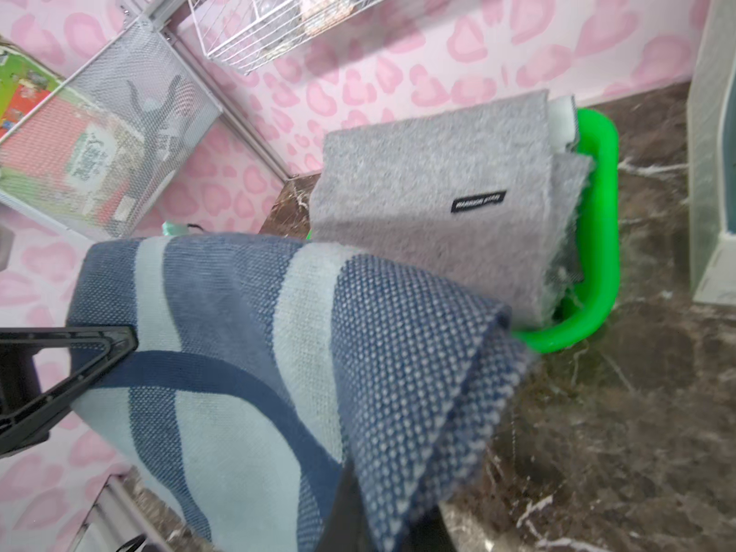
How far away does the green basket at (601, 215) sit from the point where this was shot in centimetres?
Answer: About 26.0cm.
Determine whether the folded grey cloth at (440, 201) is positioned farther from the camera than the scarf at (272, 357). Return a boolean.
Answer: True
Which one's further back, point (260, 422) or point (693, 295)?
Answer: Point (693, 295).
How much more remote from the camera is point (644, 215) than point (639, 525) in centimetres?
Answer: About 10.6cm.
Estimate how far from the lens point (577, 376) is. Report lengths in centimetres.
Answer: About 29.5cm.
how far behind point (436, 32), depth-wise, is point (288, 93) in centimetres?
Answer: About 19.6cm.
